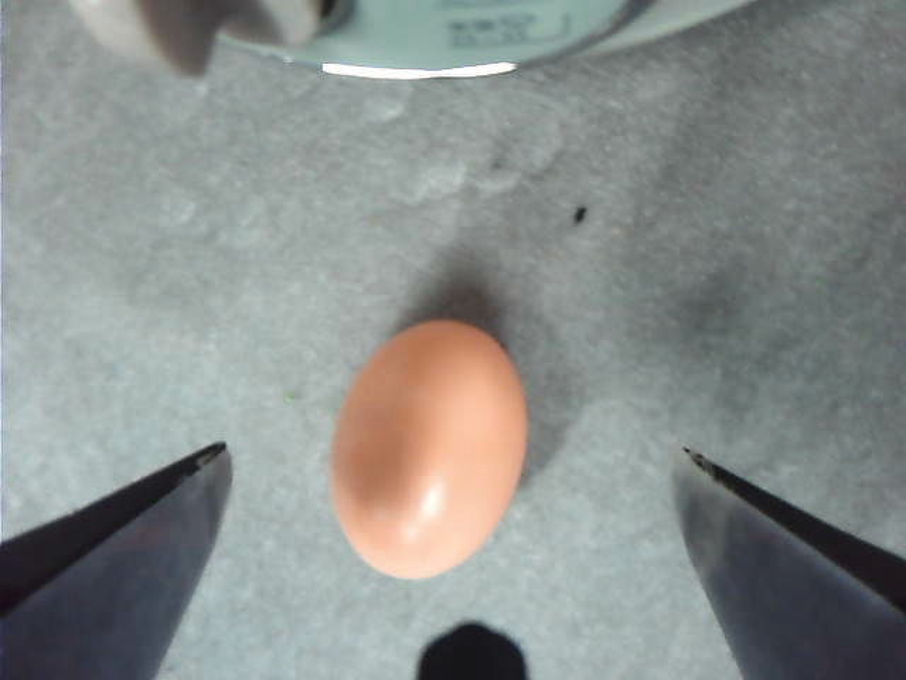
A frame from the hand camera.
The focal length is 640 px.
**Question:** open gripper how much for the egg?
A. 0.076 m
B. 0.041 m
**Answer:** B

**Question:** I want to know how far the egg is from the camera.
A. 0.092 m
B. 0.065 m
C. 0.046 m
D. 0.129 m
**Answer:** D

